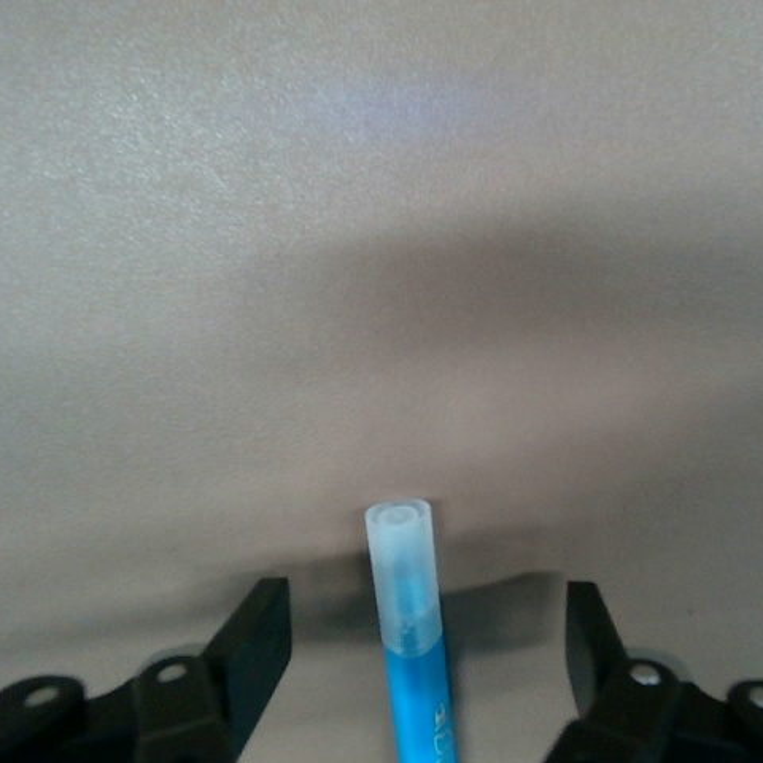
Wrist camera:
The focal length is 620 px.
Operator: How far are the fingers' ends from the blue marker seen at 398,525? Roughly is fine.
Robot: Around 0.03 metres to the blue marker seen at 398,525.
